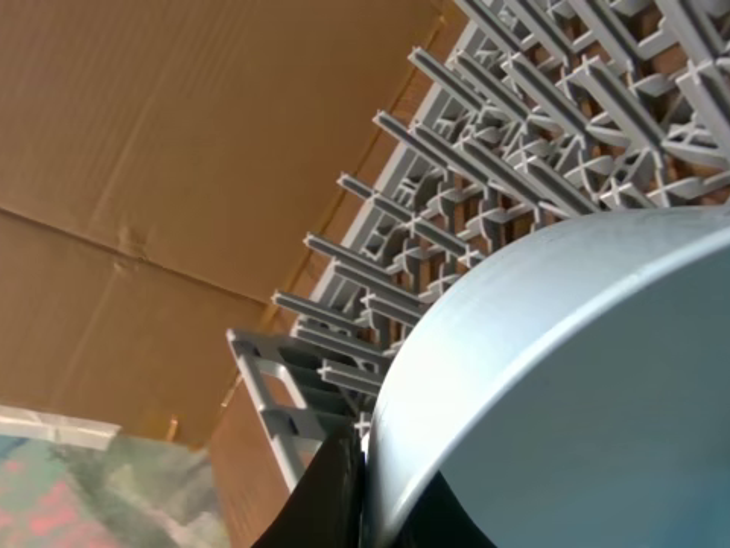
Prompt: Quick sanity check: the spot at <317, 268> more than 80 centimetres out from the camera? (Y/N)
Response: N

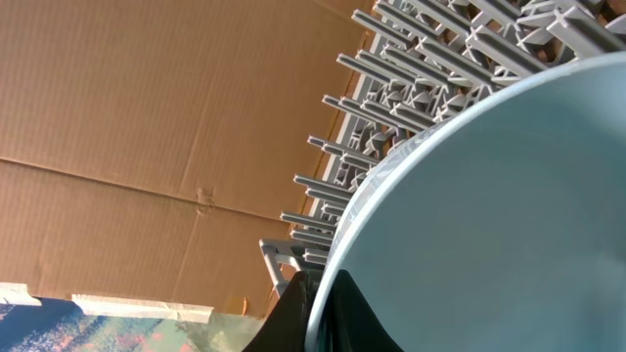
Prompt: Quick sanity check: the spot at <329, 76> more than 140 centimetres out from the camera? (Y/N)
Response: N

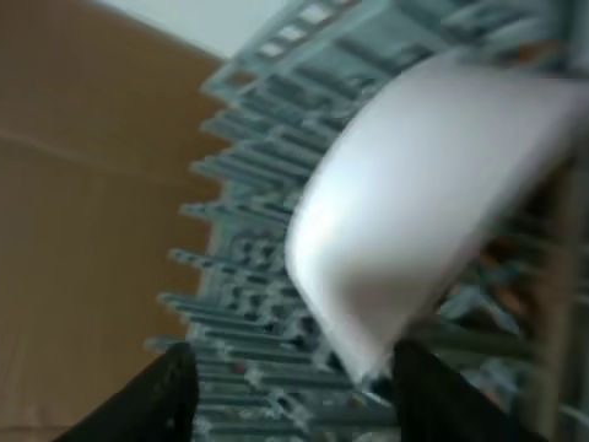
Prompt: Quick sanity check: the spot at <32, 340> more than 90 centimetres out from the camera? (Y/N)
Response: N

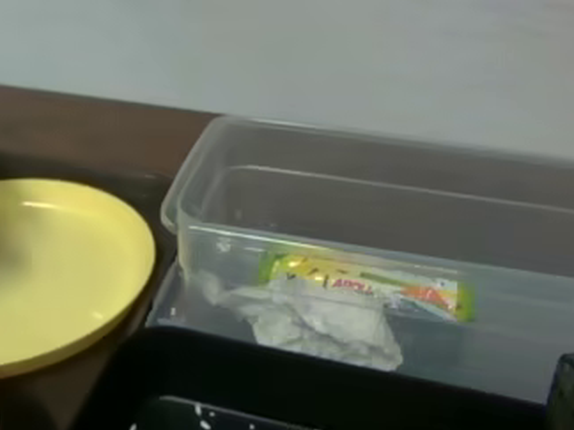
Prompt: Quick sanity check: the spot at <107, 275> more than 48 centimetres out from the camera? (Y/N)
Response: N

